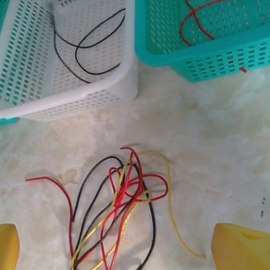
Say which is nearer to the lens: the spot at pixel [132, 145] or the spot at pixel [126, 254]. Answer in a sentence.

The spot at pixel [126, 254] is closer.

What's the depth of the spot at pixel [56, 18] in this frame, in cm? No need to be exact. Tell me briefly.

54cm.

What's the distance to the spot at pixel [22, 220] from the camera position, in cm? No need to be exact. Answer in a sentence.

I'd estimate 40cm.

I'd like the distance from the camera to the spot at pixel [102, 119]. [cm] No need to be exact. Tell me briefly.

Somewhere near 40cm.

